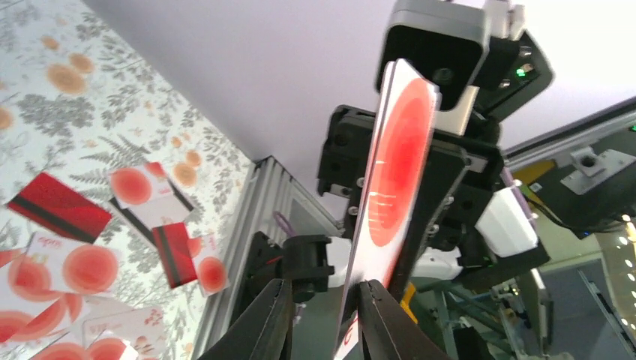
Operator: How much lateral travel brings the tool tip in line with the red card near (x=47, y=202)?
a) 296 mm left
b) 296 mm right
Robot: a
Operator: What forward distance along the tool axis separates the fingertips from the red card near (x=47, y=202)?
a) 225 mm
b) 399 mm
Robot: a
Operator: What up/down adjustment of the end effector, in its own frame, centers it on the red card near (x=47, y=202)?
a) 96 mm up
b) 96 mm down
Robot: b
